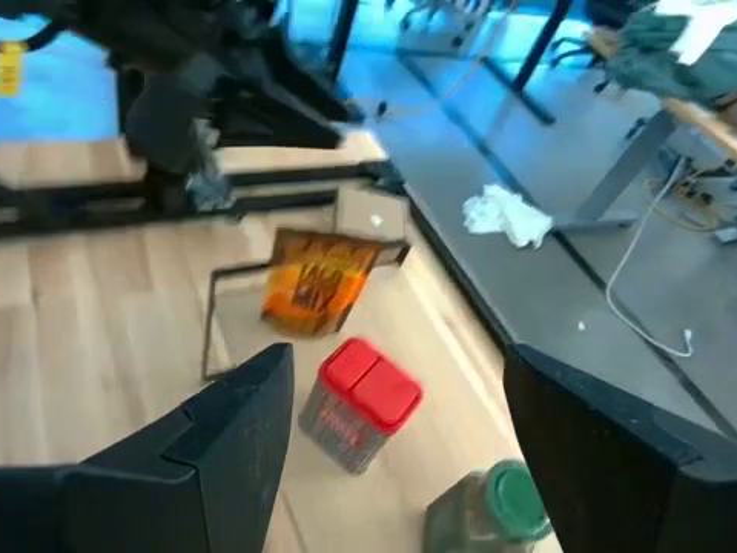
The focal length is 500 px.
If the left half of the photo were blacked out, could you still see the green-lidded jar?
Answer:
yes
If the gripper sweeps from the far right of the camera view to the far left, does it pass the green-lidded jar after or before passing its current position?
Answer:
before
